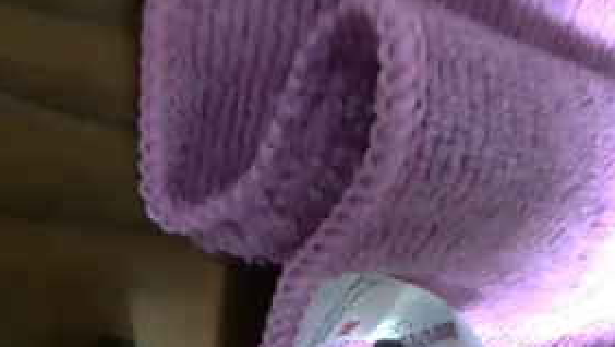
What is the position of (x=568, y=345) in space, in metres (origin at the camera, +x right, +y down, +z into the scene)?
(0.043, 0.028, 0.124)

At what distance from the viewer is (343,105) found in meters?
0.080

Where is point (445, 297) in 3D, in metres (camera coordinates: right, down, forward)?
(0.018, 0.016, 0.098)

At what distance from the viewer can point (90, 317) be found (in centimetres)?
9.3

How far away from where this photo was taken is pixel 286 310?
0.280 feet

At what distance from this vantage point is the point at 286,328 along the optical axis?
0.088 meters

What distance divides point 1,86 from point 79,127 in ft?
0.035

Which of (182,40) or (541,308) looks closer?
(182,40)

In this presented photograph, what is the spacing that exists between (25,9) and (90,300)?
3.9cm

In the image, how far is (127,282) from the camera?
3.73 inches

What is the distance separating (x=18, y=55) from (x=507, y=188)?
57 mm

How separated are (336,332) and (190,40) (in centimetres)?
4.2

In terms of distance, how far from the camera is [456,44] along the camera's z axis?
7.5 cm

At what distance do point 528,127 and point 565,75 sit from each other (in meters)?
0.011

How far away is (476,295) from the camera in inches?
3.89

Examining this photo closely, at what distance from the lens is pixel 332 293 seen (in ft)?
0.284

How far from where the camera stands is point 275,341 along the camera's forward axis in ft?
0.295

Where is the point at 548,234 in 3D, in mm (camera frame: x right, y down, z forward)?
(29, 7, 91)

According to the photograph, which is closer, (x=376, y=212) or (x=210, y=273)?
(x=376, y=212)

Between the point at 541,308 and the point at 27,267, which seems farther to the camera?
the point at 541,308

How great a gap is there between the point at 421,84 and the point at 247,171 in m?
0.027
